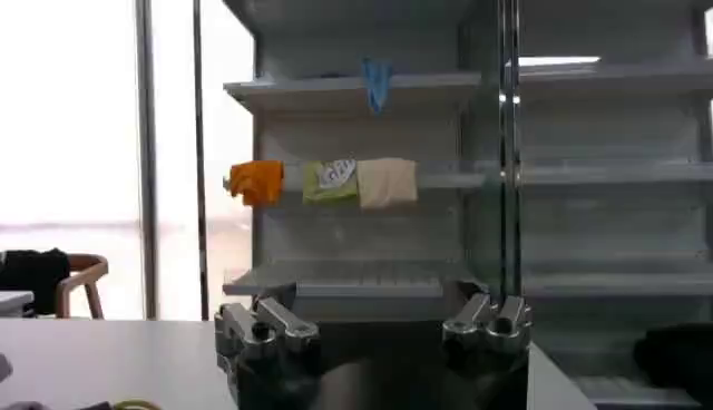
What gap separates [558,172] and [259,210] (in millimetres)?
1194

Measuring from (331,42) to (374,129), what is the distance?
0.443 m

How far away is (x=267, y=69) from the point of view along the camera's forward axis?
5.501 feet

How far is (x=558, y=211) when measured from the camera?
4.969 ft

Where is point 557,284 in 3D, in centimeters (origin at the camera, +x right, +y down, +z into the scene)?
(64.0, 23.6, 119.3)

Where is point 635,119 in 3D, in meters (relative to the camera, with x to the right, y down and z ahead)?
(1.144, -0.384, 1.520)

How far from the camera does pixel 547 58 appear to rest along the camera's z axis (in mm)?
1277

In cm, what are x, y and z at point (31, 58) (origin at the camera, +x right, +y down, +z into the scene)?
(-180.7, -84.2, 201.0)

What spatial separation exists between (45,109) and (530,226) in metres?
2.574

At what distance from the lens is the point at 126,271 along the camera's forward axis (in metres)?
2.005

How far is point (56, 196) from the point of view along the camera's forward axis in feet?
6.673

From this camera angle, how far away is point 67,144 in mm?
2014

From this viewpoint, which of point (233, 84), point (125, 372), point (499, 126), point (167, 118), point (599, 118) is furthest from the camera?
point (167, 118)

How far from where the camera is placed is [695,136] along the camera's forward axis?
4.953 feet

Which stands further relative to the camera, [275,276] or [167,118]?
[167,118]

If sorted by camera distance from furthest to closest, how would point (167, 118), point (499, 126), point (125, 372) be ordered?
point (167, 118)
point (499, 126)
point (125, 372)

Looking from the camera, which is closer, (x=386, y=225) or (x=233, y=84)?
(x=233, y=84)

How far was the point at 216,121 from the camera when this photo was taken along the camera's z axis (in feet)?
6.161

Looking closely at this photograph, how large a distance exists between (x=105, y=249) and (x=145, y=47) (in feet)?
3.634

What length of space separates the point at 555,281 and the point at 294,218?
41.24 inches

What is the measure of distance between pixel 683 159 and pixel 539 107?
629 millimetres

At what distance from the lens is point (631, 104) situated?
1509 mm

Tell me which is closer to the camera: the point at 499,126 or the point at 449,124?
the point at 499,126
